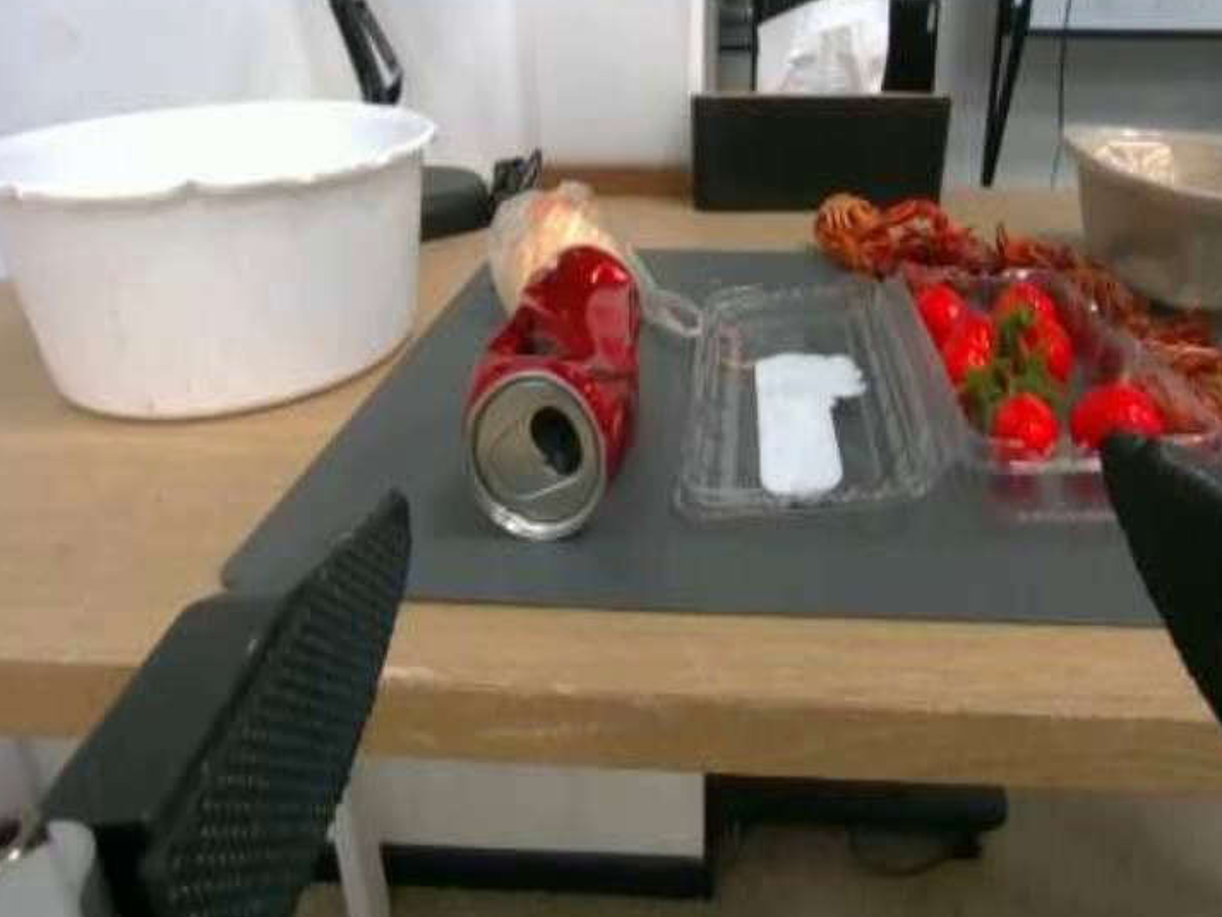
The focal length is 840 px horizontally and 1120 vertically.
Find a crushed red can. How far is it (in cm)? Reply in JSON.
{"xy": [552, 403], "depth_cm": 30.4}
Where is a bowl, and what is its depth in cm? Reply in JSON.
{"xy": [215, 257], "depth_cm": 38.5}
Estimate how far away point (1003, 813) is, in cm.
122.5
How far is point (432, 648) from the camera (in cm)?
27.1
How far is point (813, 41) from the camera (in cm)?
79.8
